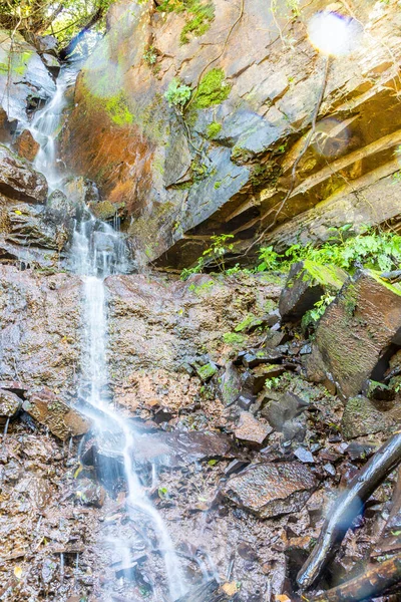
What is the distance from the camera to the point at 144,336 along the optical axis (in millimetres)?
6199

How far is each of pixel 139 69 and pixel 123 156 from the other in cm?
283

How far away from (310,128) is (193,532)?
6.72m

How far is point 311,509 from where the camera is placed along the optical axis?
10.9 ft

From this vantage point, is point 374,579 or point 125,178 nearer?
point 374,579

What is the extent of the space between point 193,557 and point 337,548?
1351 mm

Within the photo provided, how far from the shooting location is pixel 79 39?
1834 cm

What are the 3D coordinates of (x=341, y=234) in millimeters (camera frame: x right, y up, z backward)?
(2597, 1229, -6395)

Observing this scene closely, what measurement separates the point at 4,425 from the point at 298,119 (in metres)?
7.07

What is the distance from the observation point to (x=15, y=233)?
779 centimetres

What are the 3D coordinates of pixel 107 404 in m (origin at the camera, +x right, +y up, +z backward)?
(-1.43, -1.60, -5.36)

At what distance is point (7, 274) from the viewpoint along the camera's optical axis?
6.30 metres

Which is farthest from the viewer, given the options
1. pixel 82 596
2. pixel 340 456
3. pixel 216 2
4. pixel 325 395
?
pixel 216 2

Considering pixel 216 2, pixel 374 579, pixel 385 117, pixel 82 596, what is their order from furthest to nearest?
pixel 216 2 → pixel 385 117 → pixel 82 596 → pixel 374 579

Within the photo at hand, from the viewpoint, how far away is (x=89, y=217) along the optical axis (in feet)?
30.9

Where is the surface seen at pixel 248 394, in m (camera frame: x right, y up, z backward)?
(0.67, -1.31, -4.86)

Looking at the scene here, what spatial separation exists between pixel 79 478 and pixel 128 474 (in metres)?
0.59

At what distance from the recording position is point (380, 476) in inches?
101

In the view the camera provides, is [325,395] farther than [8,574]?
Yes

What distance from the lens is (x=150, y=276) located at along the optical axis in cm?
826

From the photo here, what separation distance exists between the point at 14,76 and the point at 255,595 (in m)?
17.4

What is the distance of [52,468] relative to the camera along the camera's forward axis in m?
4.20

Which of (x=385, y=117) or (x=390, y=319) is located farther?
(x=385, y=117)
